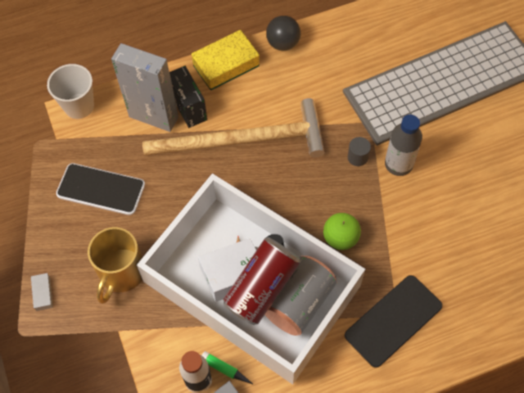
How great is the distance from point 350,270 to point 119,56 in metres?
0.514

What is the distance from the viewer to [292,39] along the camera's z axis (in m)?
1.498

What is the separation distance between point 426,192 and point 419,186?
0.057 feet

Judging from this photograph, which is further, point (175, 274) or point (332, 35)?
point (332, 35)

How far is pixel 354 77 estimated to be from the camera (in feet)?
4.968

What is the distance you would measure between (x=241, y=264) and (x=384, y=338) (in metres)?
0.257

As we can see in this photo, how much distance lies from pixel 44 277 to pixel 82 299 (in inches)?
2.85

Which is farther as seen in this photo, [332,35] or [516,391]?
[516,391]

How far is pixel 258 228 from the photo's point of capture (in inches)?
54.08

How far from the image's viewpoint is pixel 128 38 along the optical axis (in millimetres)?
2512

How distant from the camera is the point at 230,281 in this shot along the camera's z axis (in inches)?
49.21

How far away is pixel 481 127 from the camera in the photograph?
1.461m

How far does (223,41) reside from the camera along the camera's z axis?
151.0 centimetres

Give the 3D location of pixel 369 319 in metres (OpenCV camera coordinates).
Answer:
(0.174, 0.199, 1.293)

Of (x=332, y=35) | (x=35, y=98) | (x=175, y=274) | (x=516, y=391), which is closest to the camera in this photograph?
(x=175, y=274)

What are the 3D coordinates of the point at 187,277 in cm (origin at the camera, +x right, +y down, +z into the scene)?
(-12.3, 13.6, 133.5)

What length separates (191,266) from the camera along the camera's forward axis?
4.408 feet
